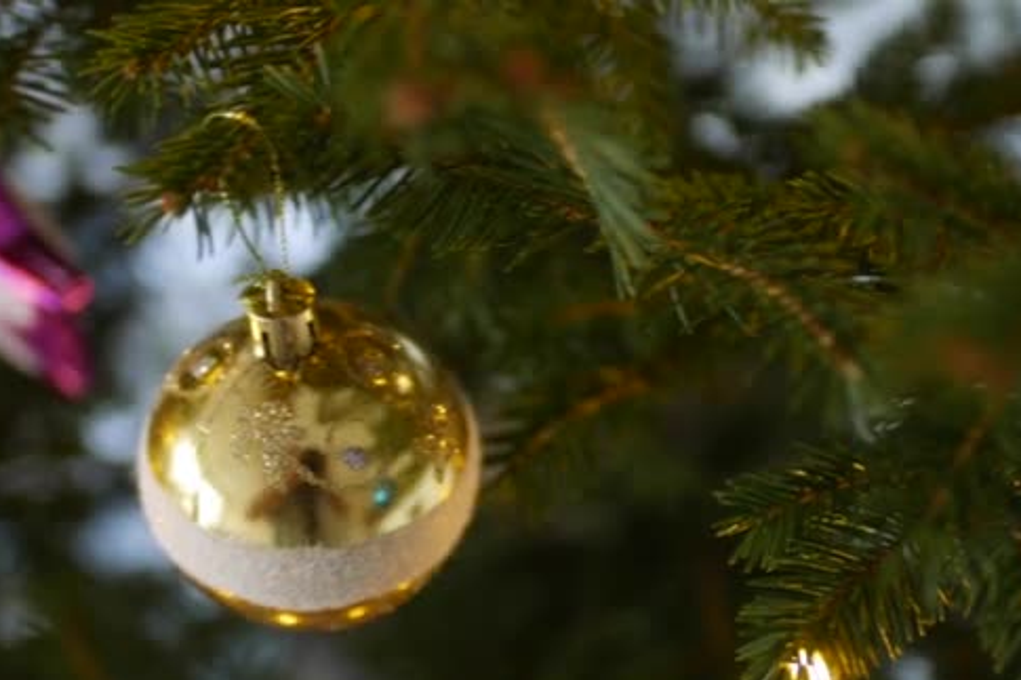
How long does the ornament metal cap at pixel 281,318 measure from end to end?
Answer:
I'd guess 0.7 inches.
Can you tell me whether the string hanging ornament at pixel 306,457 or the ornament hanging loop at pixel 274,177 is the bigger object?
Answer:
The string hanging ornament, at its longest.
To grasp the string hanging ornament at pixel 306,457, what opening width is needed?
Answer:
2.4 inches wide.
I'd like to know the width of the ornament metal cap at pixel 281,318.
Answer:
roughly 0.5 inches
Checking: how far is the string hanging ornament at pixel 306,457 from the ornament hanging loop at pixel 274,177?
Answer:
About 2.0 inches, straight-line.
